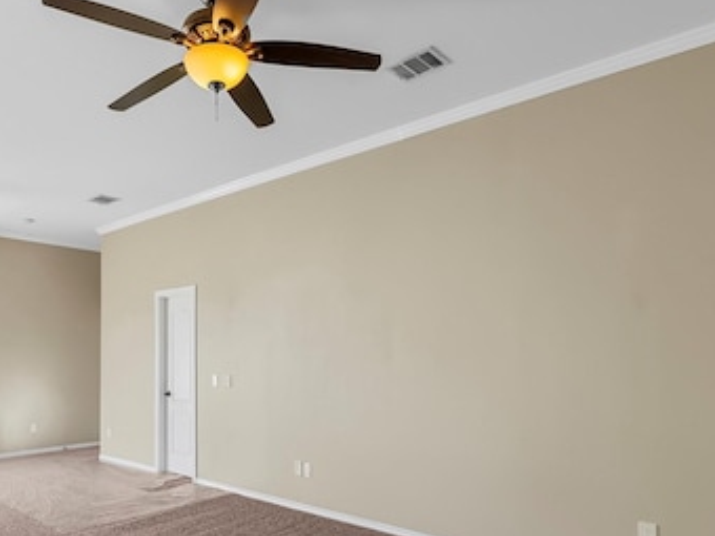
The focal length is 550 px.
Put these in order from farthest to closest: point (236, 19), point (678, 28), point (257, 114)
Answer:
point (678, 28) → point (257, 114) → point (236, 19)

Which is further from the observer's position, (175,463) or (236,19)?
(175,463)

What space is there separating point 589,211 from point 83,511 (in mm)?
4571

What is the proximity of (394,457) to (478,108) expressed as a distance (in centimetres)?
259

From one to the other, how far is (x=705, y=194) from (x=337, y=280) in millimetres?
2475

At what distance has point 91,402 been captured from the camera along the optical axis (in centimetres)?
781

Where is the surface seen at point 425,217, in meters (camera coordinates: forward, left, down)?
(4.38, -0.46, -0.34)

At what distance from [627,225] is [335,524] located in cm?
298

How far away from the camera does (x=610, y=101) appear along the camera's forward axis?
3.75 m

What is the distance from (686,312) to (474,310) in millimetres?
1185

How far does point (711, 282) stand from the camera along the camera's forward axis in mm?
3311

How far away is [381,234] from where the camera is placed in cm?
458

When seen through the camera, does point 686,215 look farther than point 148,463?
No

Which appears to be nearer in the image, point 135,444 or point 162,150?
point 162,150

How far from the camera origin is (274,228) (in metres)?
5.30

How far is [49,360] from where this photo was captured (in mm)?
7373

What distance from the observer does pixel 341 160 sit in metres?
4.91

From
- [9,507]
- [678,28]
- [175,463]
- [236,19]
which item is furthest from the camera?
[175,463]

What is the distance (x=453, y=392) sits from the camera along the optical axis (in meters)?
4.03

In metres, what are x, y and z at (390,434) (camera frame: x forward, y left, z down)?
(4.28, -0.23, 1.31)

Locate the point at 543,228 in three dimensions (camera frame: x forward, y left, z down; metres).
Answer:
(3.86, -1.13, -0.22)

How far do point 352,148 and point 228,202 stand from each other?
1601 millimetres

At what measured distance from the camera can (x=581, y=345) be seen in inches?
142
